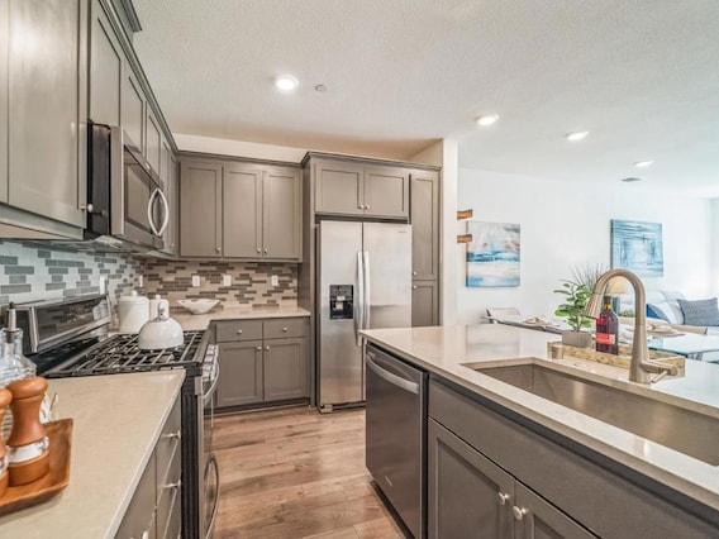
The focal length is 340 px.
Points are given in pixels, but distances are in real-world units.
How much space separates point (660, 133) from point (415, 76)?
2.86 m

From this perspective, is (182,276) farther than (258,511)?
Yes

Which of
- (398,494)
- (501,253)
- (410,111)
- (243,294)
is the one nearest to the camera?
(398,494)

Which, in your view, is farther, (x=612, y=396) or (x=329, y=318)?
(x=329, y=318)

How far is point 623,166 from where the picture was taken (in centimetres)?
472

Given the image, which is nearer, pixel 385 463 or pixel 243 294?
pixel 385 463

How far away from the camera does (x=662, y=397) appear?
1.04 metres

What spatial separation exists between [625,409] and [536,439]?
46 centimetres

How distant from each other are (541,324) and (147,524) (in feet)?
13.3

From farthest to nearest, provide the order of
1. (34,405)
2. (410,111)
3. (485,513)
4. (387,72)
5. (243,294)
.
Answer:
(243,294), (410,111), (387,72), (485,513), (34,405)

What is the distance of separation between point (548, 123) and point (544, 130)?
0.19 metres

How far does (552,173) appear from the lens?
5.08 m

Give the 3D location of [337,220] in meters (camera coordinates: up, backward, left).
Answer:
(0.46, -3.25, 0.22)

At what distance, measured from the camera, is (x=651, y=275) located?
6.17 meters

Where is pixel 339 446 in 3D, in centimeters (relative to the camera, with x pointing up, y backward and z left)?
(-127, -247, 15)

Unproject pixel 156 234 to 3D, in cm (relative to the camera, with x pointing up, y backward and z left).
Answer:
(17, -164, 100)

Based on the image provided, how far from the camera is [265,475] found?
208cm

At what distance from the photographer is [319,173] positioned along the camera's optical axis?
3164 millimetres

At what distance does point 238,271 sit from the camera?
346 cm

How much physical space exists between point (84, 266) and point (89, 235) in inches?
36.8

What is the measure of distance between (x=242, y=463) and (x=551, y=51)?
3236mm

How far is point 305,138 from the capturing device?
345cm

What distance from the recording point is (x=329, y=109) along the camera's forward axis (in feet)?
9.35
